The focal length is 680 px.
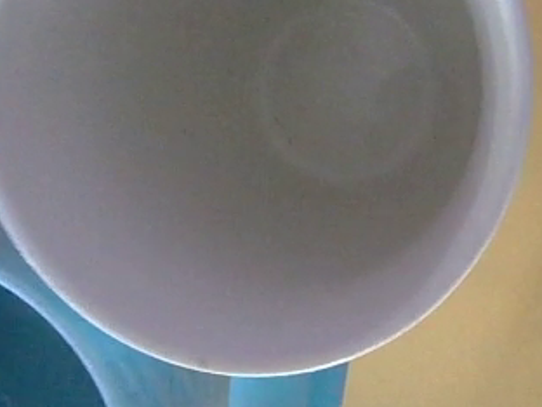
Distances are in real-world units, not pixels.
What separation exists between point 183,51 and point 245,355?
0.07 meters

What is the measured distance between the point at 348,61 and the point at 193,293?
0.330ft

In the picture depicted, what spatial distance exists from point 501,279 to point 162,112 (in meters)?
0.11

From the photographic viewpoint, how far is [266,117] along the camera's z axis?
0.20 m

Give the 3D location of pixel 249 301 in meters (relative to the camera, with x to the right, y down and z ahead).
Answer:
(-0.003, 0.017, 0.115)

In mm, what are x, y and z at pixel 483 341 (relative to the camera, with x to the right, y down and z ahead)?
(63, 41, 194)

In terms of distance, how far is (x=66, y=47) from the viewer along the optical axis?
0.12 metres

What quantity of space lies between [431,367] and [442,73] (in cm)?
8.7

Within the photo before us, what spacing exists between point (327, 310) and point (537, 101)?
10.7 cm

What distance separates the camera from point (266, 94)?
20.0 centimetres

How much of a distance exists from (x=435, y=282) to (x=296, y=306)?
27 mm

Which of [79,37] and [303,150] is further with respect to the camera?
[303,150]

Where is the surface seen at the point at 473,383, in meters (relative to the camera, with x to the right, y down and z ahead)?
(0.061, 0.055, 0.197)

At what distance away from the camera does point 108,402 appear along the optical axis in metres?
0.13

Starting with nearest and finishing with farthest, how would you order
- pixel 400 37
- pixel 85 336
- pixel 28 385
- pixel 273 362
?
pixel 273 362
pixel 85 336
pixel 400 37
pixel 28 385

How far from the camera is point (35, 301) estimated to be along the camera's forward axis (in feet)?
0.43

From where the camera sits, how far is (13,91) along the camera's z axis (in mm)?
111

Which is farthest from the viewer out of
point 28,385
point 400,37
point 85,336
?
point 28,385

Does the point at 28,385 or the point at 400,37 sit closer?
the point at 400,37

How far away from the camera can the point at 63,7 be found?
0.379ft

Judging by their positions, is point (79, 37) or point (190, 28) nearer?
point (79, 37)

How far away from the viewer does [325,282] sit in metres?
0.12

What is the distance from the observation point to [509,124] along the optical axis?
8.7cm
